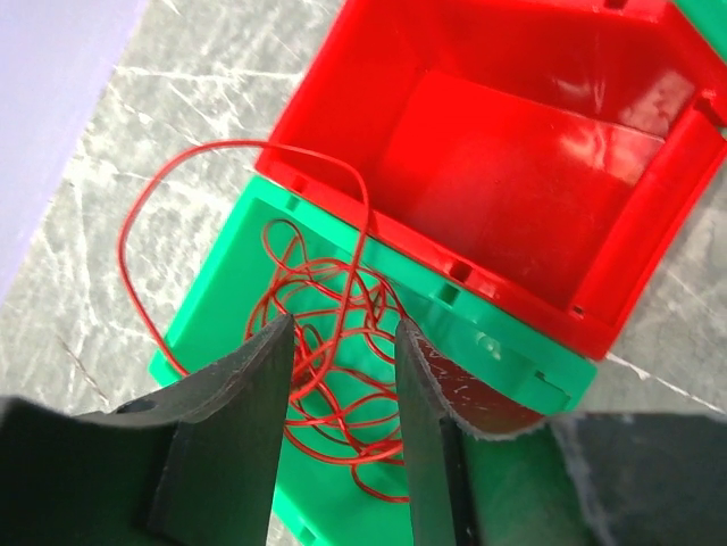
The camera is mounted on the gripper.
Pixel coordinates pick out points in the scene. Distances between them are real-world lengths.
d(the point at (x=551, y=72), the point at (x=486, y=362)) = 14.5 cm
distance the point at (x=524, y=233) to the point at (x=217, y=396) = 19.2 cm
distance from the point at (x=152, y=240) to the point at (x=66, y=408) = 17.0 cm
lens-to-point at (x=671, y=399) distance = 19.4 cm
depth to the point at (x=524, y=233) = 23.3 cm
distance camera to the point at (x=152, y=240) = 37.7 cm
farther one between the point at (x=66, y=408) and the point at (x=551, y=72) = The point at (x=66, y=408)
